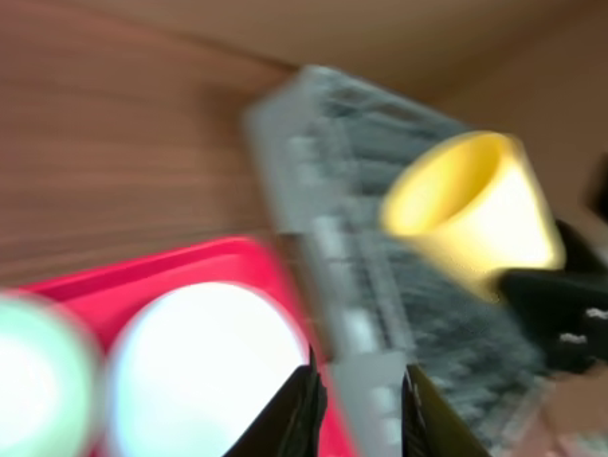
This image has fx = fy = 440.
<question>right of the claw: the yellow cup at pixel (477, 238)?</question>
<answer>yes</answer>
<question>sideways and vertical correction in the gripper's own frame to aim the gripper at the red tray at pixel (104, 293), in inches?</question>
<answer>7.6 in to the left / 4.3 in down</answer>
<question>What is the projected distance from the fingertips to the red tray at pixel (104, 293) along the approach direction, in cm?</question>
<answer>19.8 cm</answer>
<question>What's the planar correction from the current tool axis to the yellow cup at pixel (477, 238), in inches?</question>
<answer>2.2 in to the right / 0.9 in down</answer>
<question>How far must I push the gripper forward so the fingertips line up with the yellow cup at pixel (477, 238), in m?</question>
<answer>0.120 m</answer>
